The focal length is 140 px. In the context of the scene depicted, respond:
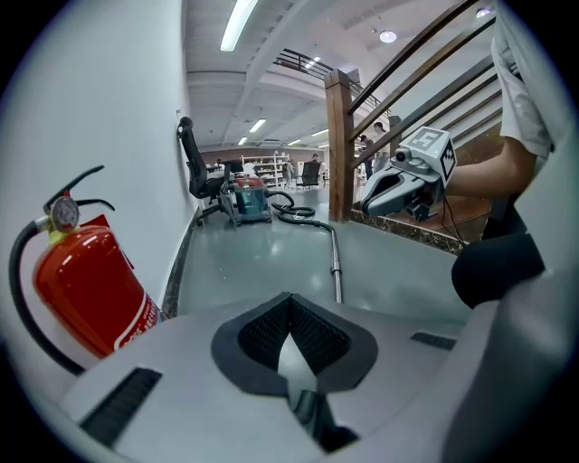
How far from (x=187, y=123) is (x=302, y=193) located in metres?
2.458

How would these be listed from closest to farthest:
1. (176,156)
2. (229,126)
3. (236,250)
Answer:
(236,250), (176,156), (229,126)

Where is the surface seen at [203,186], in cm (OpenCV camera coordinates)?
(-86.8, -42.7, 121.4)

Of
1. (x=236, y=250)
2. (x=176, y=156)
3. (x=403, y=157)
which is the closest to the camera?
(x=403, y=157)

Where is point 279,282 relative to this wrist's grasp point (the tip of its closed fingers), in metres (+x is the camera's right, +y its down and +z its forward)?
(-0.052, 0.182, 0.462)

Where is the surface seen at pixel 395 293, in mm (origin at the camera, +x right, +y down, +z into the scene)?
(424, 258, 433)

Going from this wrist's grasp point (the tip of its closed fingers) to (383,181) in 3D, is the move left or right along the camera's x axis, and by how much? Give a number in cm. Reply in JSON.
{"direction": "right", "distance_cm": 16.6}

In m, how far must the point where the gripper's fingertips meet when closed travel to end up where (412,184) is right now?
0.228

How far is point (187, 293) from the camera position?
0.494 m

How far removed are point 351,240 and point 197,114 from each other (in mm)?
5186

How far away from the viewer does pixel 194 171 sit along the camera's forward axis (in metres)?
1.181

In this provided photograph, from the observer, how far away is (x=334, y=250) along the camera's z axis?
0.737 m

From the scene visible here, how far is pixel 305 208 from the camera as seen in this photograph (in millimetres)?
1667

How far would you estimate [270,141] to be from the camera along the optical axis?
17.670ft

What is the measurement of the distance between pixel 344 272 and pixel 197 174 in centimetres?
152.1

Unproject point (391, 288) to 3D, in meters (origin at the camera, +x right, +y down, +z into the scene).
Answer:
(0.422, 0.245, 0.463)

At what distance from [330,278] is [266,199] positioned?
102.8cm

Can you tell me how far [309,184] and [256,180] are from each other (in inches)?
102.11

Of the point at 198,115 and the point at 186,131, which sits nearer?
the point at 186,131

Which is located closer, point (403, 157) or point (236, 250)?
point (403, 157)

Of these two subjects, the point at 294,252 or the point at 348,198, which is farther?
the point at 348,198

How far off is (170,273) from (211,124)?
5.498m

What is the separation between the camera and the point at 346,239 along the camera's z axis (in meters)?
0.901

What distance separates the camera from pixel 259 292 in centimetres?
52.0

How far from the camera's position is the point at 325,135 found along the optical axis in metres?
4.815

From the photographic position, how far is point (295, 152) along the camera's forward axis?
17.525 ft

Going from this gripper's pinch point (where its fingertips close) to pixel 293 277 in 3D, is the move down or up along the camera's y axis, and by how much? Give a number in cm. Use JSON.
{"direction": "down", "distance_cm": 16.6}
